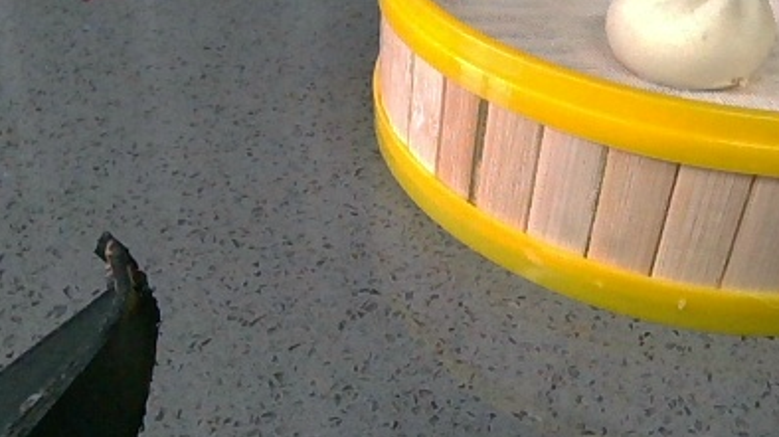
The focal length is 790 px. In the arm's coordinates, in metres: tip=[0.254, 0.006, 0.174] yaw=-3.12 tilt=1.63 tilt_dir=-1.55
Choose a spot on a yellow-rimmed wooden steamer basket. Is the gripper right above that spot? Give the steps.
Yellow-rimmed wooden steamer basket: pixel (647, 206)
Spot straight below the gripper: below the picture
Gap right in the picture ≈ 0.052 m
Gap up in the picture ≈ 0.089 m
Picture right, in the arm's axes = (cos(yaw), sin(yaw)) = (cos(-3.12), sin(-3.12)) = (-1.000, -0.022)
Picture up, in the arm's axes = (-sin(yaw), cos(yaw)) = (0.022, -1.000)
Move = gap right * picture right + gap up * picture up = 0.052 * (-1.000, -0.022) + 0.089 * (0.022, -1.000) = (-0.050, -0.090) m
New position = tip + move = (0.254, 0.006) + (-0.050, -0.090) = (0.204, -0.084) m
Length of the move = sqrt((-0.050)^2 + (-0.090)^2) = 0.103 m
Lined up (within 0.02 m)? 0.103 >= 0.02, so no
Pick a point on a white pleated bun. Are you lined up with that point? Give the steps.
White pleated bun: pixel (691, 24)
Spot straight below the gripper: below the picture
Gap right in the picture ≈ 0.085 m
Gap up in the picture ≈ 0.168 m
Picture right, in the arm's axes = (cos(yaw), sin(yaw)) = (cos(-3.12), sin(-3.12)) = (-1.000, -0.022)
Picture up, in the arm's axes = (-sin(yaw), cos(yaw)) = (0.022, -1.000)
Move = gap right * picture right + gap up * picture up = 0.085 * (-1.000, -0.022) + 0.168 * (0.022, -1.000) = (-0.081, -0.170) m
New position = tip + move = (0.254, 0.006) + (-0.081, -0.170) = (0.173, -0.164) m
Length of the move = sqrt((-0.081)^2 + (-0.170)^2) = 0.188 m
Lined up (within 0.02 m)? 0.188 >= 0.02, so no
